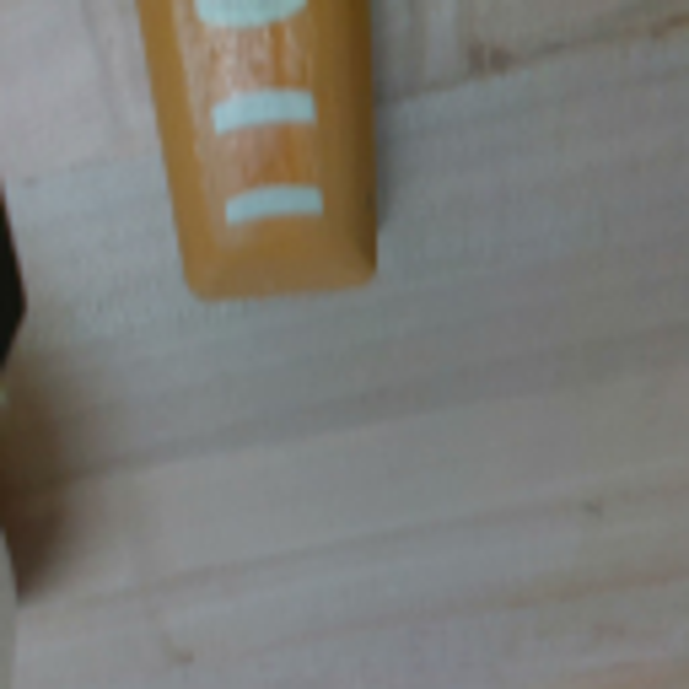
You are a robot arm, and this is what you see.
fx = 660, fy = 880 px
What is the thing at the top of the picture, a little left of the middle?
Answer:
It is an orange-brown, tapered object with pale markings, possibly a tube or a handle.
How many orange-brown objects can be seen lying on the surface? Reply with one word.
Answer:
One
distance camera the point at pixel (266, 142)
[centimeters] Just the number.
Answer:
13.3
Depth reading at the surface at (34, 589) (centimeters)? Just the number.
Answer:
22.6
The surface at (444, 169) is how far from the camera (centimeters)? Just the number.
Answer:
16.5
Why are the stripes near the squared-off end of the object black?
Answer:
They aren't black; they're pale, whitish-green.
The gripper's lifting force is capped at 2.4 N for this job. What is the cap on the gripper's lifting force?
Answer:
The lifting force is capped at 2.4 N.
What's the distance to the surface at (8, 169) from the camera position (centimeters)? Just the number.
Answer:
16.3
